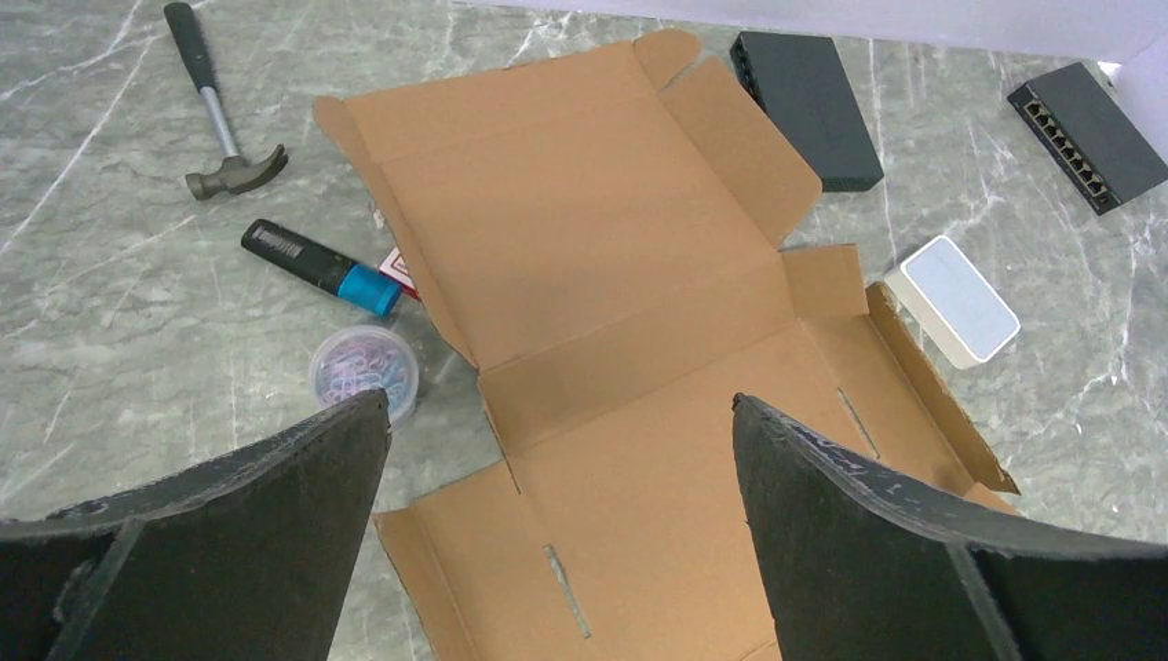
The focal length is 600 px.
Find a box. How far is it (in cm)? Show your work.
Position in the image: (938, 285)
Opposite edges: (912, 255), (996, 353)
Size in pixels = √((996 − 912)² + (353 − 255)²) = 129 px
Real size ≈ 10.5 cm
Depth = focal length × real size ÷ size in pixels = 600 × 10.5 ÷ 129 = 48.8 cm
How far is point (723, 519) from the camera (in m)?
0.406
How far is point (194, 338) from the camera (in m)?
0.369
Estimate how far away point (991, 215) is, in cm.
57.3
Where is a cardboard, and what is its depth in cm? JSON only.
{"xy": [594, 189], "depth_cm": 46.1}
